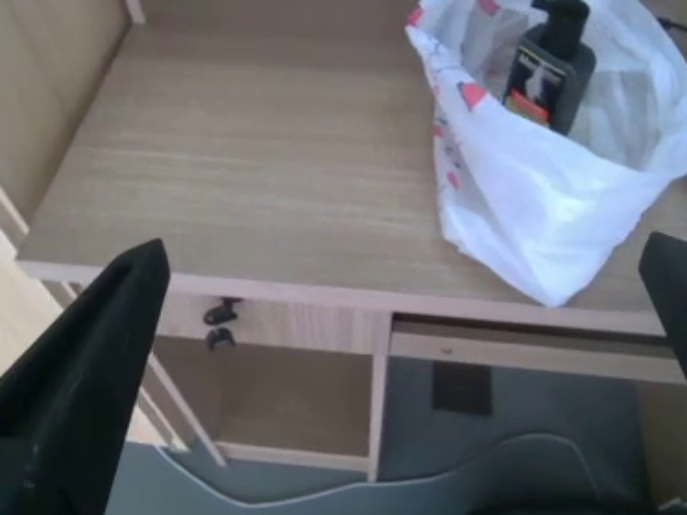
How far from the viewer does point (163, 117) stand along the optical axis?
0.61 m

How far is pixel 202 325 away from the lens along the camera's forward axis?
1.944 ft

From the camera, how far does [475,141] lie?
48.1cm

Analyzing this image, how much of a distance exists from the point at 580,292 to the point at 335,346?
0.793 feet

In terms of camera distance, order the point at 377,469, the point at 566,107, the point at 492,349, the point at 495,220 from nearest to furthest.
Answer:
the point at 495,220 → the point at 566,107 → the point at 492,349 → the point at 377,469

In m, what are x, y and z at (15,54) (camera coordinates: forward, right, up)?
(0.535, -0.282, 0.175)

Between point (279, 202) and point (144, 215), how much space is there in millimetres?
118

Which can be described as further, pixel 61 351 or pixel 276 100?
pixel 276 100

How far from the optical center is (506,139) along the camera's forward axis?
448 mm

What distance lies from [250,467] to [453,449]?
0.38m

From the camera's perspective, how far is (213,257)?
1.681 feet

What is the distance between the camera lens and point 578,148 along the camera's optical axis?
0.41m

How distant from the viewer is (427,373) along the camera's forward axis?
122.3 cm

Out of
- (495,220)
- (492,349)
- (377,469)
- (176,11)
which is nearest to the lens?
(495,220)

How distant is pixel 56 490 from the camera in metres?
0.08

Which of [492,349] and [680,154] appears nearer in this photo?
[680,154]

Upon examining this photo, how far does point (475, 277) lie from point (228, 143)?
0.876 feet

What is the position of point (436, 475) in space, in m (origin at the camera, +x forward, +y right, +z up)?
(1.099, 0.170, -0.398)

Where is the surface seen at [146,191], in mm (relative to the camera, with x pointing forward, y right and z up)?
(556, -177, 59)

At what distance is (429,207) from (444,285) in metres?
0.08

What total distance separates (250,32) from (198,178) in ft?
0.73

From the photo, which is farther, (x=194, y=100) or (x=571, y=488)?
(x=571, y=488)

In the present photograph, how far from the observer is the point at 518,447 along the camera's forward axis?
3.698 ft
